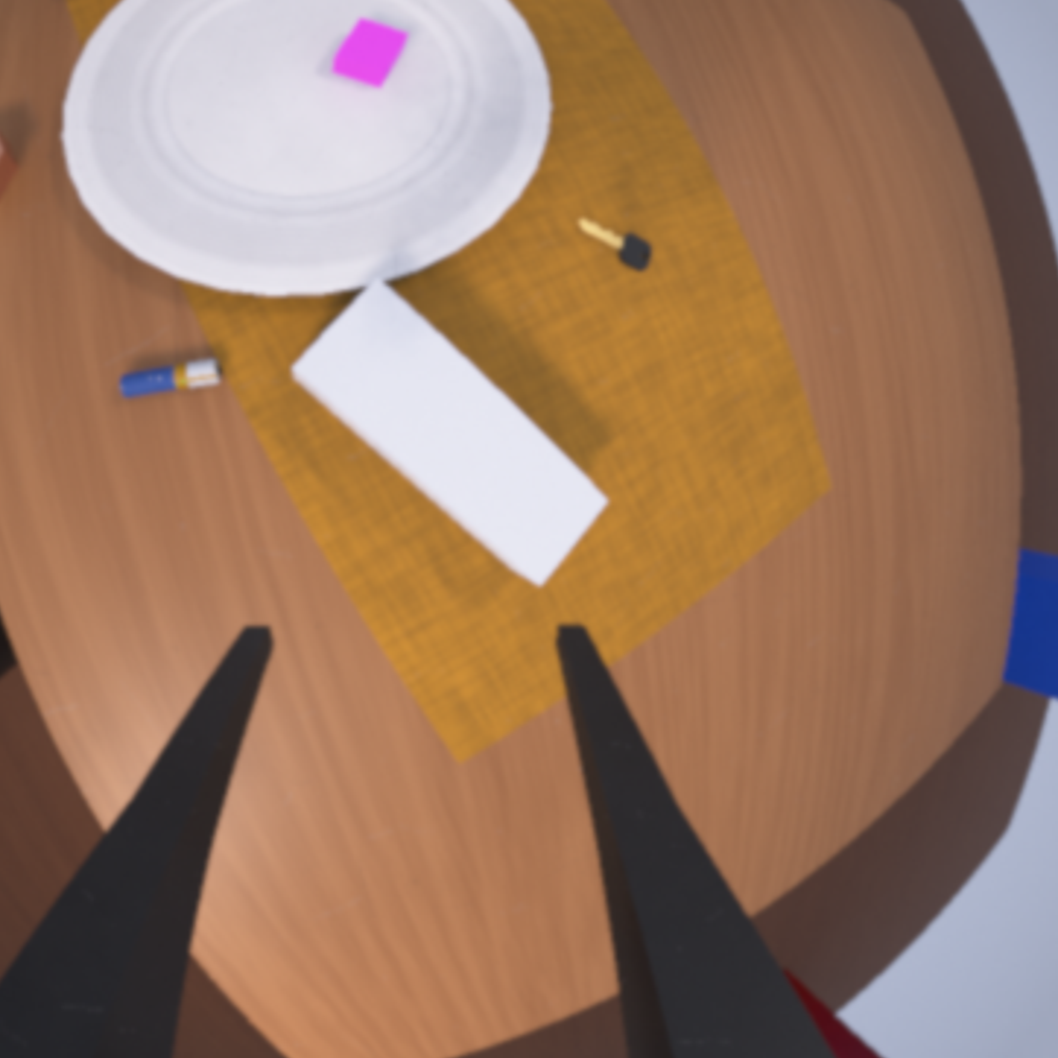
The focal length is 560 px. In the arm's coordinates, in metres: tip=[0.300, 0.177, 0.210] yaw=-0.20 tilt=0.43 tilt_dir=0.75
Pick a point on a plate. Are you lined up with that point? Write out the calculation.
Plate: pixel (299, 144)
Where the gripper would land: (358, 542)
Offset right in the picture ≈ -0.030 m
Offset up in the picture ≈ 0.188 m
Picture right, in the arm's axes = (cos(yaw), sin(yaw)) = (cos(-0.20), sin(-0.20)) = (0.980, -0.199)
Picture up, in the arm's axes = (-sin(yaw), cos(yaw)) = (0.199, 0.980)
Move = offset right * picture right + offset up * picture up = -0.030 * (0.980, -0.199) + 0.188 * (0.199, 0.980) = (0.008, 0.190) m
Target = tip + move = (0.300, 0.177) + (0.008, 0.190) = (0.308, 0.367) m
Distance to move = sqrt(0.008^2 + 0.190^2) = 0.190 m
Lined up (within 0.02 m)? 0.190 >= 0.02, so no
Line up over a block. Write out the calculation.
Block: pixel (451, 431)
Where the gripper would land: (358, 542)
Offset right in the picture ≈ 0.035 m
Offset up in the picture ≈ 0.048 m
Picture right, in the arm's axes = (cos(yaw), sin(yaw)) = (cos(-0.20), sin(-0.20)) = (0.980, -0.199)
Picture up, in the arm's axes = (-sin(yaw), cos(yaw)) = (0.199, 0.980)
Move = offset right * picture right + offset up * picture up = 0.035 * (0.980, -0.199) + 0.048 * (0.199, 0.980) = (0.044, 0.040) m
Target = tip + move = (0.300, 0.177) + (0.044, 0.040) = (0.344, 0.217) m
Distance to move = sqrt(0.044^2 + 0.040^2) = 0.059 m
Lined up already (within 0.02 m)? 0.059 >= 0.02, so no
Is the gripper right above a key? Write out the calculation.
Key: pixel (623, 246)
Where the gripper would land: (358, 542)
Offset right in the picture ≈ 0.138 m
Offset up in the picture ≈ 0.149 m
Picture right, in the arm's axes = (cos(yaw), sin(yaw)) = (cos(-0.20), sin(-0.20)) = (0.980, -0.199)
Picture up, in the arm's axes = (-sin(yaw), cos(yaw)) = (0.199, 0.980)
Move = offset right * picture right + offset up * picture up = 0.138 * (0.980, -0.199) + 0.149 * (0.199, 0.980) = (0.165, 0.119) m
Target = tip + move = (0.300, 0.177) + (0.165, 0.119) = (0.465, 0.296) m
Distance to move = sqrt(0.165^2 + 0.119^2) = 0.203 m
Lined up (within 0.02 m)? 0.203 >= 0.02, so no
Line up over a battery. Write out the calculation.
Battery: pixel (170, 378)
Where the gripper would land: (358, 542)
Offset right in the picture ≈ -0.080 m
Offset up in the picture ≈ 0.075 m
Picture right, in the arm's axes = (cos(yaw), sin(yaw)) = (cos(-0.20), sin(-0.20)) = (0.980, -0.199)
Picture up, in the arm's axes = (-sin(yaw), cos(yaw)) = (0.199, 0.980)
Move = offset right * picture right + offset up * picture up = -0.080 * (0.980, -0.199) + 0.075 * (0.199, 0.980) = (-0.063, 0.089) m
Target = tip + move = (0.300, 0.177) + (-0.063, 0.089) = (0.237, 0.266) m
Distance to move = sqrt((-0.063)^2 + 0.089^2) = 0.109 m
Lined up already (within 0.02 m)? 0.109 >= 0.02, so no
